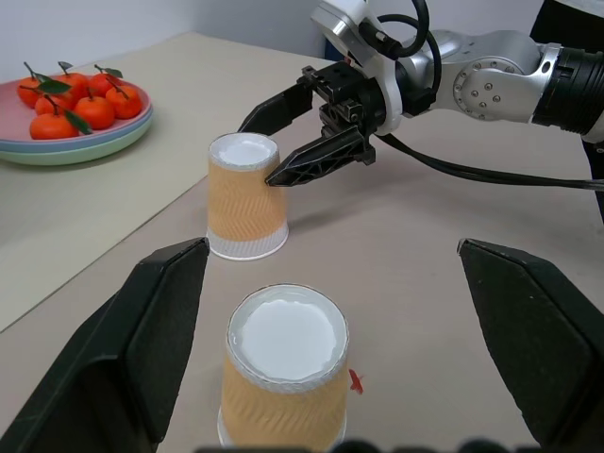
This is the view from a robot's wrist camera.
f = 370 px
Query: Of the point at <116, 224> and the point at <523, 361>, which lies nearer to the camera? Reply in plain English.
Result: Comparing the point at <116, 224> with the point at <523, 361>, the nearer to the camera is the point at <523, 361>.
Query: Give me the depth of the point at <359, 260>. Reply in plain English.
Result: The picture puts the point at <359, 260> at a depth of 12 inches.
Query: How far away from the viewer does the point at <120, 225> sit? Reply in plain English.
Result: The depth of the point at <120, 225> is 13 inches.
